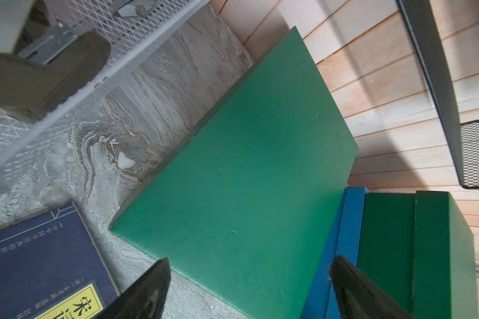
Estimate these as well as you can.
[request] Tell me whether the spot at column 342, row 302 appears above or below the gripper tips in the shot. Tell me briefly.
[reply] In the shot, the spot at column 342, row 302 is below the gripper tips.
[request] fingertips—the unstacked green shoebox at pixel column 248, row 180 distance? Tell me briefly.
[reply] About 11 cm.
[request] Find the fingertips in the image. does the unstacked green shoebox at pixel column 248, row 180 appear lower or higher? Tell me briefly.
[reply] In the image, the unstacked green shoebox at pixel column 248, row 180 appears higher than the fingertips.
